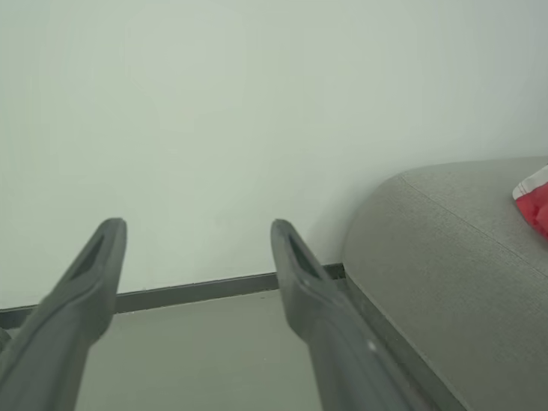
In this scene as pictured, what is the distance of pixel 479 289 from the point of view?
545 mm

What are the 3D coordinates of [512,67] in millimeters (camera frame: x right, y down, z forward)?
(444, -262, 768)

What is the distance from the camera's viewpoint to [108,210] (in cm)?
56.2

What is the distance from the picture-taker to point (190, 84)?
51.3 cm

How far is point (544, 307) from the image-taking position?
491 millimetres

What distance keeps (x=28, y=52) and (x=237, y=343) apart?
23.21 inches

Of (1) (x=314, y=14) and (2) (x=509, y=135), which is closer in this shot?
(1) (x=314, y=14)

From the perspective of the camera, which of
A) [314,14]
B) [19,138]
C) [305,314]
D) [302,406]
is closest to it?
[305,314]

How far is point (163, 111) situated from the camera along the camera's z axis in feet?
1.691

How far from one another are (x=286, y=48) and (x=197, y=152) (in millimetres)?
206

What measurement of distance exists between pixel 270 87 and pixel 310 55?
75 mm

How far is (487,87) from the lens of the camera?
30.36 inches

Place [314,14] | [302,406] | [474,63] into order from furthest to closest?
[474,63], [302,406], [314,14]

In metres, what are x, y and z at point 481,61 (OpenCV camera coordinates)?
(0.369, -0.260, 0.727)

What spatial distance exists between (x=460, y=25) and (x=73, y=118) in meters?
0.642

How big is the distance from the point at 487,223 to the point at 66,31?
0.623m

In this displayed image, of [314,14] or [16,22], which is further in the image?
[314,14]

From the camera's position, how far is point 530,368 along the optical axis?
1.621 feet

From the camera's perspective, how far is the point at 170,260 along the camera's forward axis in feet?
2.226

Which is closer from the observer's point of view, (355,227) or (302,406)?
(302,406)

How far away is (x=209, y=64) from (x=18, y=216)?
37.5cm

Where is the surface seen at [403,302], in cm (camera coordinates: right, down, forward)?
(20.4, 15.7, 64.8)

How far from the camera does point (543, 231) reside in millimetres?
546
